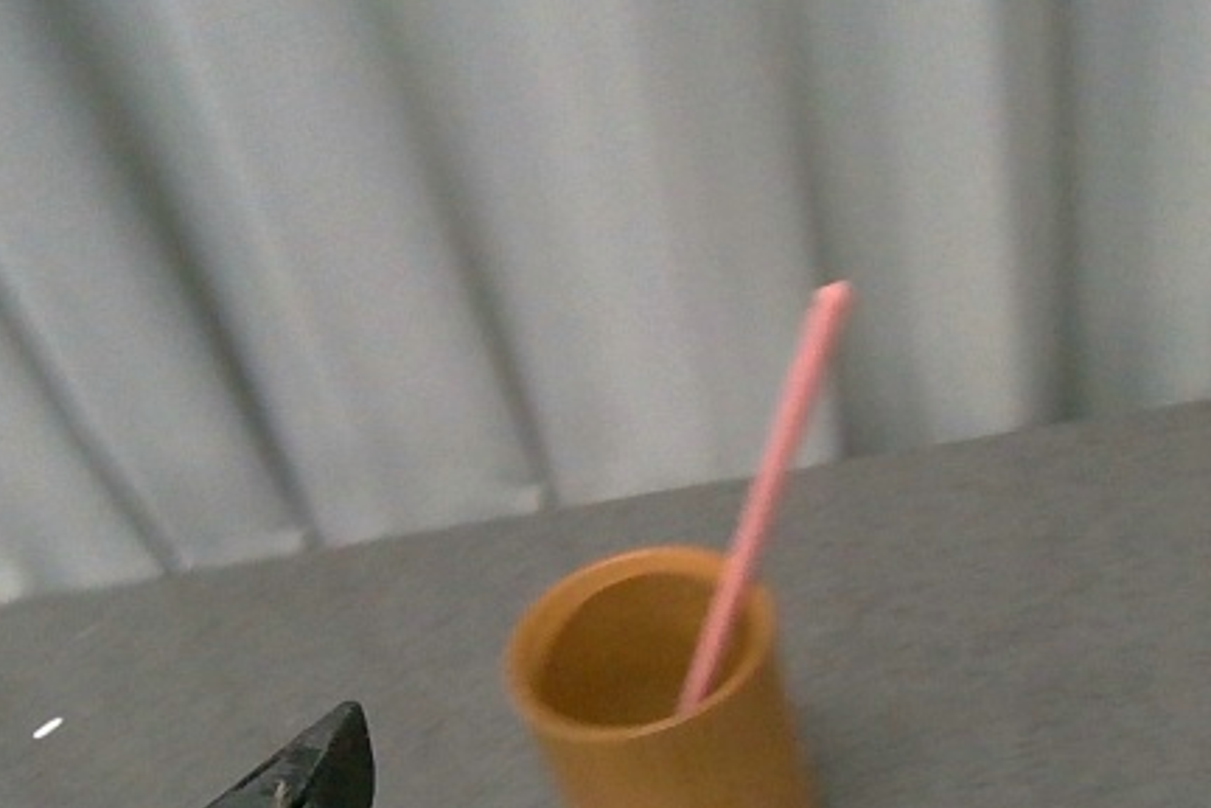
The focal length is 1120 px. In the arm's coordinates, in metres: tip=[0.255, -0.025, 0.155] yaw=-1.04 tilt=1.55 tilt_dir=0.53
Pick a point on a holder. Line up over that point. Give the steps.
Holder: pixel (676, 778)
Where the gripper would land: below the picture
Error right in the picture: about -0.053 m
Error up in the picture: about 0.153 m
Picture right, in the arm's axes = (cos(yaw), sin(yaw)) = (cos(-1.04), sin(-1.04)) = (0.506, -0.862)
Picture up, in the arm's axes = (-sin(yaw), cos(yaw)) = (0.862, 0.506)
Move = error right * picture right + error up * picture up = -0.053 * (0.506, -0.862) + 0.153 * (0.862, 0.506) = (0.105, 0.123) m
New position = tip + move = (0.255, -0.025) + (0.105, 0.123) = (0.360, 0.098) m
Distance to move = sqrt(0.105^2 + 0.123^2) = 0.162 m
Lined up before moving (within 0.02 m)? 0.162 >= 0.02, so no
